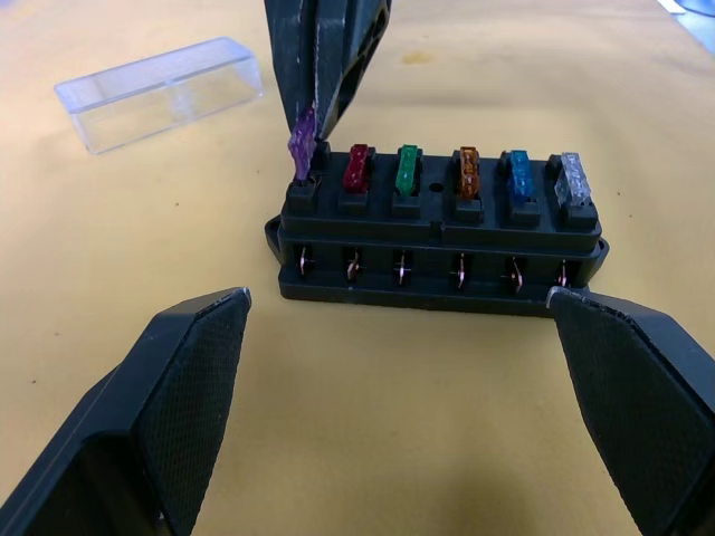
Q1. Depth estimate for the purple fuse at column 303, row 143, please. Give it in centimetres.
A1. About 12.9 cm.

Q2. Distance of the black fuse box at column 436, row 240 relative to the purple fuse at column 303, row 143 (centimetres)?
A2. Around 4.8 cm, point to point.

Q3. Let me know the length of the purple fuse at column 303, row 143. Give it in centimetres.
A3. Estimated 1.9 cm.

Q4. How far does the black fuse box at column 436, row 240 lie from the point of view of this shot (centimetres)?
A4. Its depth is about 13.0 cm.

